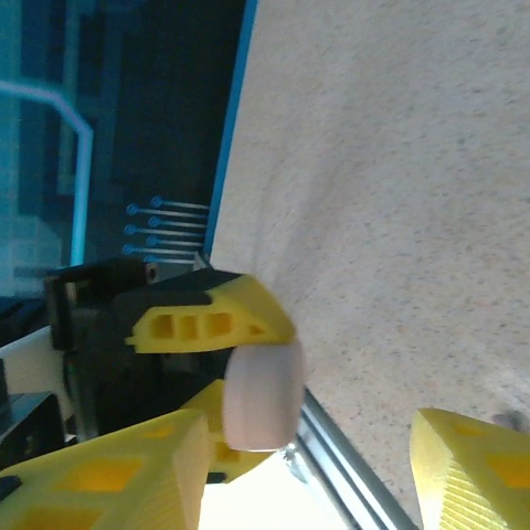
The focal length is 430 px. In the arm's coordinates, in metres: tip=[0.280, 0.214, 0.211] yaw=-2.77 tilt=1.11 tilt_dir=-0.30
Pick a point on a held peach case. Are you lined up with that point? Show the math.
Held peach case: at (263, 392)
Spot straight below the gripper: right of the image
Offset right in the image ≈ -0.068 m
Offset up in the image ≈ -0.003 m
Image right, in the arm's axes = (cos(yaw), sin(yaw)) = (cos(-2.77), sin(-2.77)) = (-0.932, -0.363)
Image up, in the arm's axes = (-sin(yaw), cos(yaw)) = (0.363, -0.932)
Move = offset right · image right + offset up · image up = -0.068 · (-0.932, -0.363) + (-0.003) · (0.363, -0.932) = (0.062, 0.027) m
Target = tip + move = (0.280, 0.214) + (0.062, 0.027) = (0.342, 0.241) m
Distance to move = √(0.062² + 0.027²) = 0.068 m
Lined up (within 0.02 m)? 0.068 ≥ 0.02, so no
